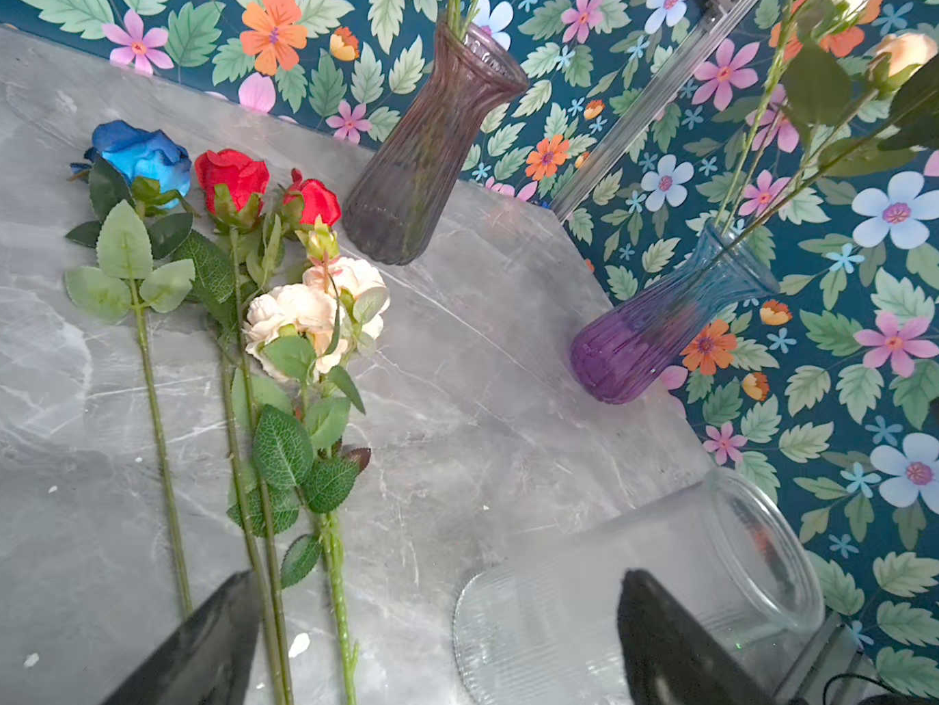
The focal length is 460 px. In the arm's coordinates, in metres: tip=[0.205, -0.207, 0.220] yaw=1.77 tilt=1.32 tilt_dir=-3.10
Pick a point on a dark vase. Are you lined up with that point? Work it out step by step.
Dark vase: at (409, 176)
Where the gripper would land if lowered straight down: below the image
Offset right in the image ≈ 0.028 m
Offset up in the image ≈ 0.395 m
Image right, in the arm's axes = (cos(yaw), sin(yaw)) = (cos(1.77), sin(1.77)) = (-0.198, 0.980)
Image up, in the arm's axes = (-sin(yaw), cos(yaw)) = (-0.980, -0.198)
Move = offset right × image right + offset up × image up = 0.028 × (-0.198, 0.980) + 0.395 × (-0.980, -0.198) = (-0.393, -0.051) m
Goal = tip + move = (0.205, -0.207) + (-0.393, -0.051) = (-0.188, -0.258) m
Length of the move = √((-0.393)² + (-0.051)²) = 0.396 m
Lined up (within 0.02 m)? 0.396 ≥ 0.02, so no
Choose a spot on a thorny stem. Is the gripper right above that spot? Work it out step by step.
Thorny stem: at (263, 489)
Where the gripper would land if lowered straight down: below the image
Offset right in the image ≈ -0.008 m
Offset up in the image ≈ 0.119 m
Image right, in the arm's axes = (cos(yaw), sin(yaw)) = (cos(1.77), sin(1.77)) = (-0.198, 0.980)
Image up, in the arm's axes = (-sin(yaw), cos(yaw)) = (-0.980, -0.198)
Move = offset right × image right + offset up × image up = -0.008 × (-0.198, 0.980) + 0.119 × (-0.980, -0.198) = (-0.115, -0.031) m
Goal = tip + move = (0.205, -0.207) + (-0.115, -0.031) = (0.090, -0.238) m
Length of the move = √((-0.115)² + (-0.031)²) = 0.119 m
Lined up (within 0.02 m)? 0.119 ≥ 0.02, so no
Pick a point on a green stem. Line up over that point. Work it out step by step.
Green stem: at (140, 321)
Where the gripper would land if lowered straight down: below the image
Offset right in the image ≈ -0.116 m
Offset up in the image ≈ 0.199 m
Image right, in the arm's axes = (cos(yaw), sin(yaw)) = (cos(1.77), sin(1.77)) = (-0.198, 0.980)
Image up, in the arm's axes = (-sin(yaw), cos(yaw)) = (-0.980, -0.198)
Move = offset right × image right + offset up × image up = -0.116 × (-0.198, 0.980) + 0.199 × (-0.980, -0.198) = (-0.172, -0.153) m
Goal = tip + move = (0.205, -0.207) + (-0.172, -0.153) = (0.033, -0.360) m
Length of the move = √((-0.172)² + (-0.153)²) = 0.230 m
Lined up already (within 0.02 m)? 0.230 ≥ 0.02, so no
